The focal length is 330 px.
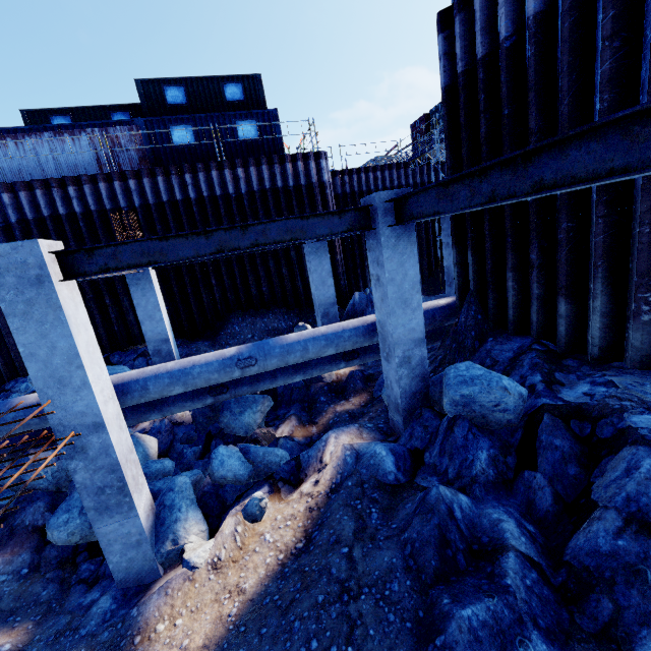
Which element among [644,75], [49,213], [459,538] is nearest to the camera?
[459,538]

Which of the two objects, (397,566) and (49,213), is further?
(49,213)

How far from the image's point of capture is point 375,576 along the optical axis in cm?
340

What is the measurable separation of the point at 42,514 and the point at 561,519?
8392mm

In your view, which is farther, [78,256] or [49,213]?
[49,213]

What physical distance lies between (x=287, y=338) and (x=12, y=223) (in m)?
11.6

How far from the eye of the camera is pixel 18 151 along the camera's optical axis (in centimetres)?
1299

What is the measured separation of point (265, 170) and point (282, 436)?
10.8 meters

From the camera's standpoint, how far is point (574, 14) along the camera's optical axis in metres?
4.08

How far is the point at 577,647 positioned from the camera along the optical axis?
8.25ft

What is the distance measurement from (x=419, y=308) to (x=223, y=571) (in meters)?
4.92

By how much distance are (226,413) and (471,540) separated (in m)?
5.78

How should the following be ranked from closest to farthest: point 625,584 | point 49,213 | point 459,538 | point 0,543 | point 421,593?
point 625,584, point 421,593, point 459,538, point 0,543, point 49,213

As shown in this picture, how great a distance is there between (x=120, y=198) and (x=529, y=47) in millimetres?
12967

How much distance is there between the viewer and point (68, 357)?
4.19 meters

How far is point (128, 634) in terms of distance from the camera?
417 cm

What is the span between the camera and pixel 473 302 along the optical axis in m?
6.71

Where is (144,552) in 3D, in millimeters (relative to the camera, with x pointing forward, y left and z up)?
(4961, 2752, -3465)

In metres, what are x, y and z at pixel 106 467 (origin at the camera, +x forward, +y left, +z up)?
(4.57, 3.08, -1.99)

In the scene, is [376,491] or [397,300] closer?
[376,491]

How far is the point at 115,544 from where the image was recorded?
4812mm

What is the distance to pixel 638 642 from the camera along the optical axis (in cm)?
238

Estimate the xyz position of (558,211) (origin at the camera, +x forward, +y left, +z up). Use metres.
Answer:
(4.79, -3.44, 1.69)
